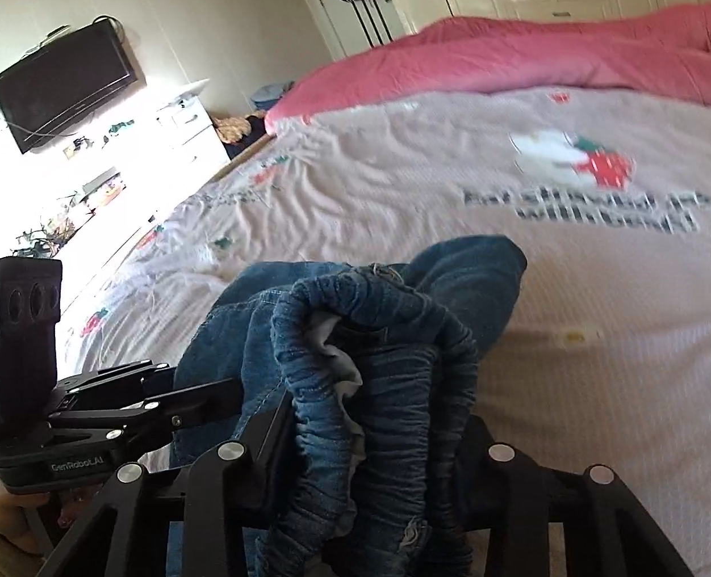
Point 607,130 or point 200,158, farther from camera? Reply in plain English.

Point 200,158, I'd say.

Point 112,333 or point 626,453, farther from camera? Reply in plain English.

Point 112,333, I'd say.

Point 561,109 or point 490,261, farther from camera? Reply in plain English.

Point 561,109, I'd say.

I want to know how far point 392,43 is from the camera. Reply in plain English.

Looks like 105.2 centimetres.

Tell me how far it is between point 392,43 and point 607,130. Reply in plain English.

My estimate is 102.6 centimetres.

